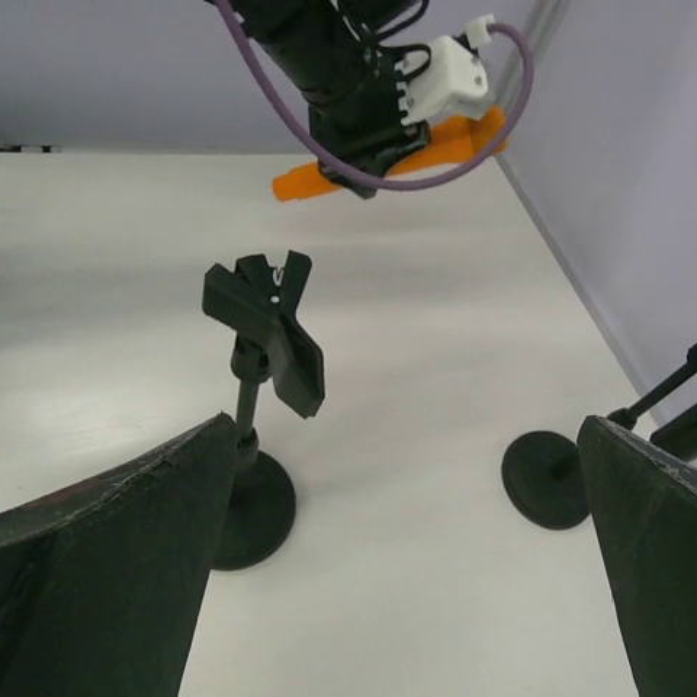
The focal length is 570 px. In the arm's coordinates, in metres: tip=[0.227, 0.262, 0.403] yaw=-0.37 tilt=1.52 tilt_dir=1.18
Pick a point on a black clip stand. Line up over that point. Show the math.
Black clip stand: at (254, 298)
Going straight down, the gripper lands at: (252, 657)
Offset right in the picture ≈ -0.048 m
Offset up in the picture ≈ 0.101 m
Picture right, in the arm's axes = (cos(yaw), sin(yaw)) = (cos(-0.37), sin(-0.37)) = (0.932, -0.362)
Picture up, in the arm's axes = (-sin(yaw), cos(yaw)) = (0.362, 0.932)
Move = offset right * picture right + offset up * picture up = -0.048 * (0.932, -0.362) + 0.101 * (0.362, 0.932) = (-0.008, 0.112) m
Goal = tip + move = (0.227, 0.262) + (-0.008, 0.112) = (0.219, 0.374) m
Length of the move = sqrt((-0.008)^2 + 0.112^2) = 0.112 m
Already lined up (within 0.02 m)? 0.112 >= 0.02, so no
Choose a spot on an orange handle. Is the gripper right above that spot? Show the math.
Orange handle: at (461, 137)
Going straight down, the gripper lands at: (252, 657)
Offset right in the picture ≈ 0.082 m
Offset up in the picture ≈ 0.360 m
Picture right, in the arm's axes = (cos(yaw), sin(yaw)) = (cos(-0.37), sin(-0.37)) = (0.932, -0.362)
Picture up, in the arm's axes = (-sin(yaw), cos(yaw)) = (0.362, 0.932)
Move = offset right * picture right + offset up * picture up = 0.082 * (0.932, -0.362) + 0.360 * (0.362, 0.932) = (0.207, 0.306) m
Goal = tip + move = (0.227, 0.262) + (0.207, 0.306) = (0.434, 0.568) m
Length of the move = sqrt(0.207^2 + 0.306^2) = 0.369 m
Lined up (within 0.02 m)? 0.369 >= 0.02, so no
